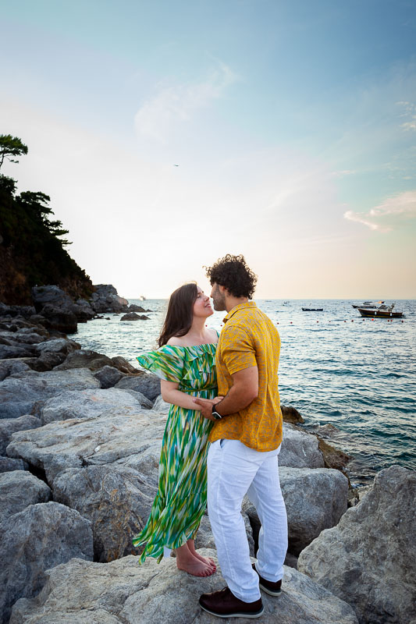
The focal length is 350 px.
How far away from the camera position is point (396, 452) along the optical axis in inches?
377

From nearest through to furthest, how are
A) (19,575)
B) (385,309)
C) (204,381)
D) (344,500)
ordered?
1. (204,381)
2. (19,575)
3. (344,500)
4. (385,309)

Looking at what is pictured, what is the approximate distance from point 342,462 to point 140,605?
7529mm

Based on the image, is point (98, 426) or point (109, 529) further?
point (98, 426)

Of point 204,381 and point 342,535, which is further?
point 342,535

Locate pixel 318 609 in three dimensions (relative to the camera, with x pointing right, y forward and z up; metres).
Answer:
(0.75, 2.39, -2.02)

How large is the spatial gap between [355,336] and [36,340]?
35366mm

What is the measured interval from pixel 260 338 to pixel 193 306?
74 cm

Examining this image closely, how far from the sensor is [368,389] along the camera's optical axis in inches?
655

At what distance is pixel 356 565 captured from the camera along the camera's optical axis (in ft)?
9.88

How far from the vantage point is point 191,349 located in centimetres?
253

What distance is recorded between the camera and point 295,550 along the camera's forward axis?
4.48 metres

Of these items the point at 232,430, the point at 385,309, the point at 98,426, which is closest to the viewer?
the point at 232,430

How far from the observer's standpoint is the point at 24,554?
3088 mm

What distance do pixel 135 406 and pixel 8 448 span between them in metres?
2.93

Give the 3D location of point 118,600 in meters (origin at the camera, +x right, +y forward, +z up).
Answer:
(-0.62, 2.41, -1.98)

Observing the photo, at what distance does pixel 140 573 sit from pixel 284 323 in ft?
220

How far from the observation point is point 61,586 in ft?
8.62

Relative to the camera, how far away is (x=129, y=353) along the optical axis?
82.4 feet

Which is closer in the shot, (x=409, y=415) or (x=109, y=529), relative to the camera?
(x=109, y=529)

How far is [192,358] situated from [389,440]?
10254 mm

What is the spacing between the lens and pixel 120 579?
2.66 metres

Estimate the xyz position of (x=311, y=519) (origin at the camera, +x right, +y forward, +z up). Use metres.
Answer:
(1.30, 4.40, -2.60)
